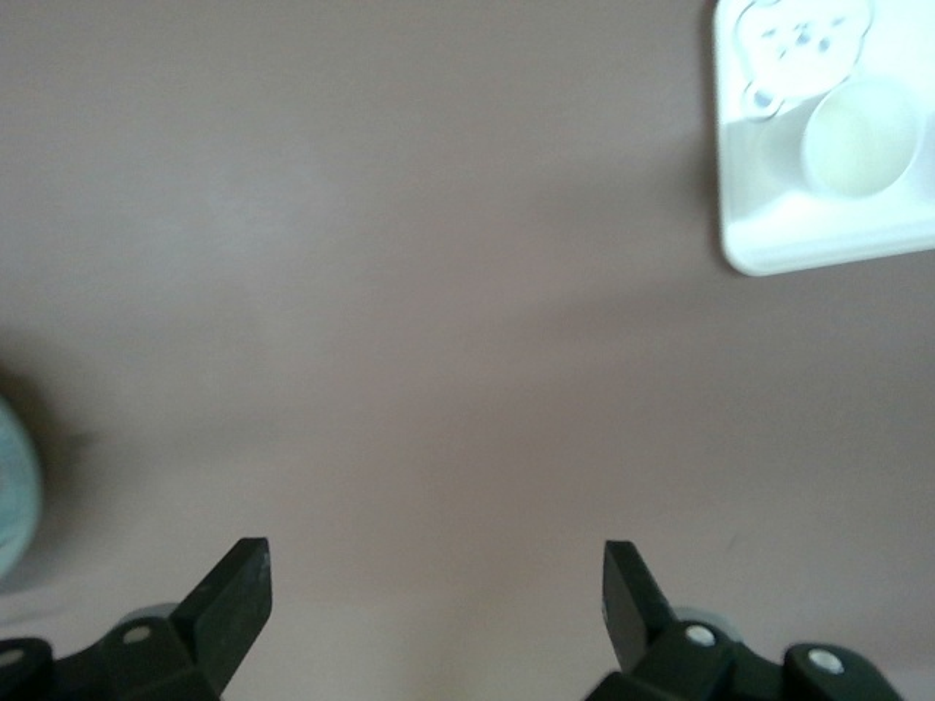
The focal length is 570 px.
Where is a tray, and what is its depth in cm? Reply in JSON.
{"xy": [818, 247], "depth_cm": 45.4}
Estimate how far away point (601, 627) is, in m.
0.550
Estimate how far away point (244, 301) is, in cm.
45.8
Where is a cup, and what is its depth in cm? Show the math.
Position in the image: (856, 136)
Opposite edges: (859, 81), (859, 197)
Apparent span = 197 - 81 = 116 px
True span ≈ 7.4 cm
Depth = focal length * true span / apparent span = 570 * 7.4 / 116 = 36.4 cm
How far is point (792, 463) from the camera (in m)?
0.510
